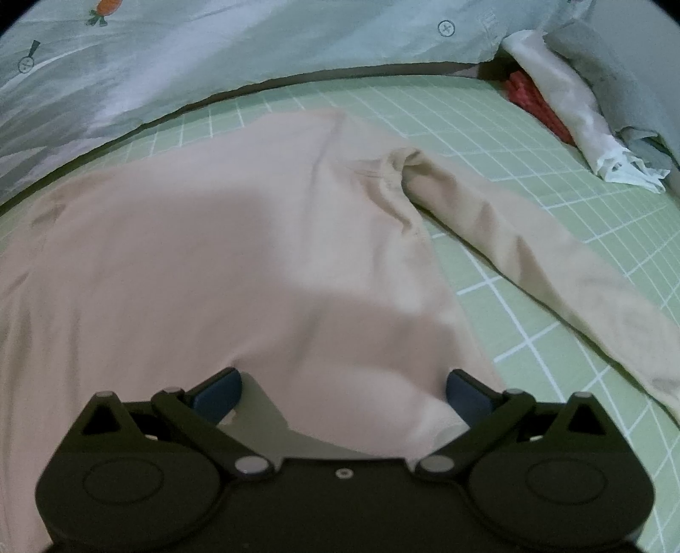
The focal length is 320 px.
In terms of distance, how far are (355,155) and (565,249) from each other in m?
0.197

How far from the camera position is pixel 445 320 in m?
0.169

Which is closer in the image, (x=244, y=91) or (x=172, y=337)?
(x=172, y=337)

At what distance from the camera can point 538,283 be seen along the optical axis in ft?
0.563

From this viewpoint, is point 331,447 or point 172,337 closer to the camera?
point 331,447

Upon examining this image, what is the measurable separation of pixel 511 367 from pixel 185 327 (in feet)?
0.601

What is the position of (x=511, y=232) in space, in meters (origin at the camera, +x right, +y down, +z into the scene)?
(0.101, -0.038, 0.173)

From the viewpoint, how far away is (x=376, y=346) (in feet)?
0.525

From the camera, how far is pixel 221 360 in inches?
6.01

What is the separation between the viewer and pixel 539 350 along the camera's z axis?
15.9cm

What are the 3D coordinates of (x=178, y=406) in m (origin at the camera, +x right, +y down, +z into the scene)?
(-0.047, 0.031, 0.075)

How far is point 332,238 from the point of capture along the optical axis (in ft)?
0.660

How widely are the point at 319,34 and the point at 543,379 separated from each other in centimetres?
41.7

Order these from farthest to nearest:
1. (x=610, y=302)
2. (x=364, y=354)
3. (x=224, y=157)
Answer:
1. (x=224, y=157)
2. (x=610, y=302)
3. (x=364, y=354)

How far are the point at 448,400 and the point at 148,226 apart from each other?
0.787 feet

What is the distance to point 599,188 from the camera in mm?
272

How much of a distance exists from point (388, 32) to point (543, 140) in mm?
250

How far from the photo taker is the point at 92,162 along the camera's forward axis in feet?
0.950

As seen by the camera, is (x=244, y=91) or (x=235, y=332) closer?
(x=235, y=332)

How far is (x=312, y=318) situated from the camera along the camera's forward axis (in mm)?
168

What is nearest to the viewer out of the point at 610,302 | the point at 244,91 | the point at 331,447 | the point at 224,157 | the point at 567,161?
the point at 331,447

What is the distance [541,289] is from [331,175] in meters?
0.176

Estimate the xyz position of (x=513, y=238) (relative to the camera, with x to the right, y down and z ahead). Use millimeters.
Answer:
(102, -34, 173)
